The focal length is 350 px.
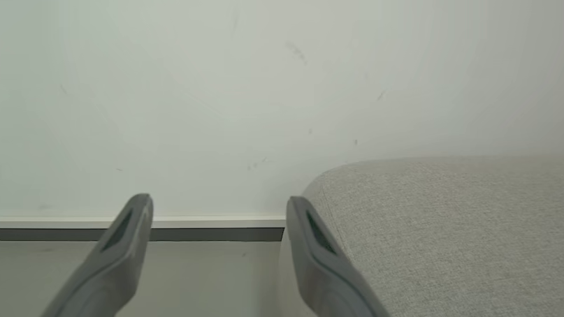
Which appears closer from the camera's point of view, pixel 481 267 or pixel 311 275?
pixel 311 275

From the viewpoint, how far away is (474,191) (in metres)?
0.37

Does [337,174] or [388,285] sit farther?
[337,174]

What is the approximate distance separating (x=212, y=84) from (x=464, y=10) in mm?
429

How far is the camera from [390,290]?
285 millimetres

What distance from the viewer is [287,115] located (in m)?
0.67

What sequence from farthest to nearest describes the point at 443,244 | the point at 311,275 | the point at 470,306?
the point at 443,244, the point at 470,306, the point at 311,275

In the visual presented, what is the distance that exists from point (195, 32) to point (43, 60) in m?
0.28

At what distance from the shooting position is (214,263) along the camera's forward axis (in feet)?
2.40

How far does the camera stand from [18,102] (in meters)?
0.59

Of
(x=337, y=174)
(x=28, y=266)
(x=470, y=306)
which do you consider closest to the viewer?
(x=470, y=306)

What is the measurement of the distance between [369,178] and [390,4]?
33.0 centimetres

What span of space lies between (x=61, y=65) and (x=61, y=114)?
0.316 ft

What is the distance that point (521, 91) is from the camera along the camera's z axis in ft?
2.28

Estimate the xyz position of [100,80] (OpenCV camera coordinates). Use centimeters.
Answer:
(-32.9, -14.5, 59.3)

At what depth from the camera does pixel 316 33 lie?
23.86 inches

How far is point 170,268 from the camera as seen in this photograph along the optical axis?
27.90 inches

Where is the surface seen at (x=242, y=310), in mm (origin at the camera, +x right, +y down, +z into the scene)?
(-75, 290, 634)

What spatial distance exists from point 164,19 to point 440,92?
1.657 ft

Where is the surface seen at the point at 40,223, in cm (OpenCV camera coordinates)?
(-56.1, 15.0, 71.1)

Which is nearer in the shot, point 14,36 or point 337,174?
point 337,174

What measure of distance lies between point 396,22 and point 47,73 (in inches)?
24.11

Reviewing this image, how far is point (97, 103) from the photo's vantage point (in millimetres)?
611
